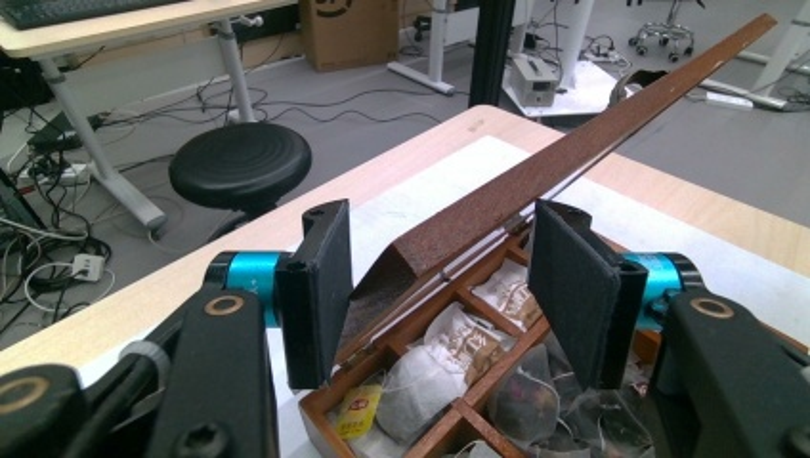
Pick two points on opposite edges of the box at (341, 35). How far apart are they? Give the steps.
Physical size ≈ 54.8 cm
Edge pixels: (302, 35), (396, 35)
Apparent size = 396 - 302 = 94 px
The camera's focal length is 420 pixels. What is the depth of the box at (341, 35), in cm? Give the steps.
Distance = focal length · physical size / apparent size = 420 · 54.8 / 94 = 244.9 cm
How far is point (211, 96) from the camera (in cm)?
220.9
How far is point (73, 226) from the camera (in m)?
1.404
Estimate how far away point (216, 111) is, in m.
2.074
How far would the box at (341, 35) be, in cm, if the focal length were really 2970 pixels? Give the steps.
Distance = focal length · physical size / apparent size = 2970 · 54.8 / 94 = 1731.4 cm
